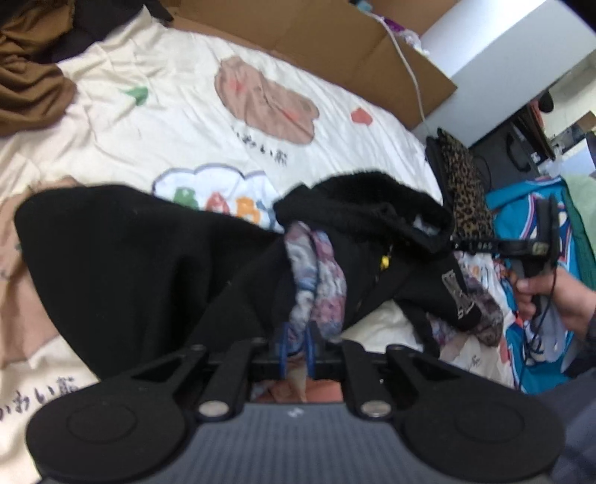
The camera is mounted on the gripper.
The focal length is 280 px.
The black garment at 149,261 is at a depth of 7.2 inches.
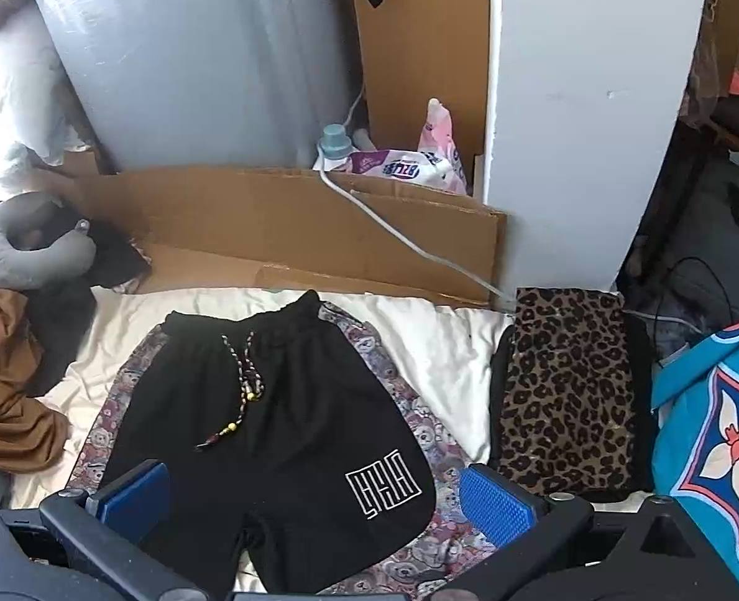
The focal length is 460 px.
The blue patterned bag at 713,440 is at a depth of 17.1 inches.
